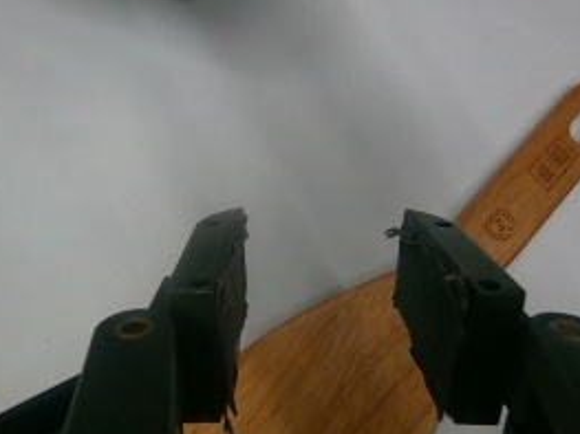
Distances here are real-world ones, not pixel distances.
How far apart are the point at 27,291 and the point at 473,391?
142mm

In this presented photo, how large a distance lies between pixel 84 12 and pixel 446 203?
6.04 inches

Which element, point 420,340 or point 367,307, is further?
point 367,307

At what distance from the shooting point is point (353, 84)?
0.187 meters

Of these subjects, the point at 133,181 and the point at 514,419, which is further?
the point at 133,181

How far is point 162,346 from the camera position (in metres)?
0.066

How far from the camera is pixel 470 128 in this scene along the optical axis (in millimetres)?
192

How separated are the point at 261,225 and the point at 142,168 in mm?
47

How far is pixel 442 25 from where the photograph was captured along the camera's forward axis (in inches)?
7.78

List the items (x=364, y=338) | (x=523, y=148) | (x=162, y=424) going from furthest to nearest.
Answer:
(x=523, y=148), (x=364, y=338), (x=162, y=424)

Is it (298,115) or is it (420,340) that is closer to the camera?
(420,340)

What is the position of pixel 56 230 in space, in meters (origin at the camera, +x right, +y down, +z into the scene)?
(-0.080, 0.005, 0.162)

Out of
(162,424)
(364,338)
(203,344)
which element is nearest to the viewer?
(162,424)

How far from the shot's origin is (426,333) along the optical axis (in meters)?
0.089

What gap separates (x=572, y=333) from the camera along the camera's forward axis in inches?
2.75

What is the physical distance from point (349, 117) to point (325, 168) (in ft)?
0.074

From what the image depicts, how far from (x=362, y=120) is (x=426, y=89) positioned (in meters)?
0.030

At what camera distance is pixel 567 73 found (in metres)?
0.202

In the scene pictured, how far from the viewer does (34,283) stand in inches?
6.22

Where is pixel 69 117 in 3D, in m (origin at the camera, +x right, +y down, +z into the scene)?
(-0.079, -0.035, 0.169)

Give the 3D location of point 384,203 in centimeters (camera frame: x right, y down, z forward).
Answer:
(3.5, -0.5, 18.1)

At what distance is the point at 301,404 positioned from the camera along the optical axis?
0.519 ft

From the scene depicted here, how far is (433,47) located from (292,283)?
4.35 inches
